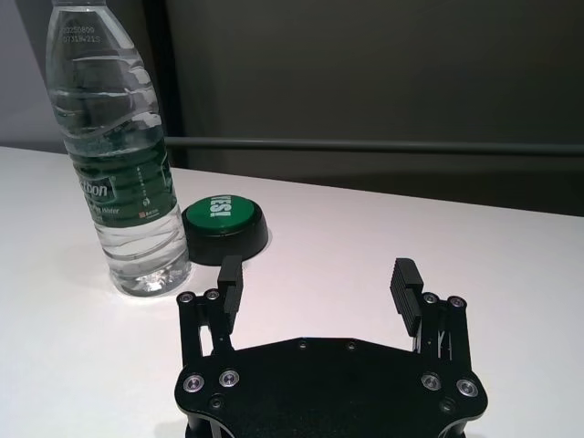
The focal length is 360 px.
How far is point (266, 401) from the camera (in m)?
0.097
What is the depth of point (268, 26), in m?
0.797
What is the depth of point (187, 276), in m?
0.310
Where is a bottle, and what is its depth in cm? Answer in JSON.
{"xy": [102, 95], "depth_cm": 21.1}
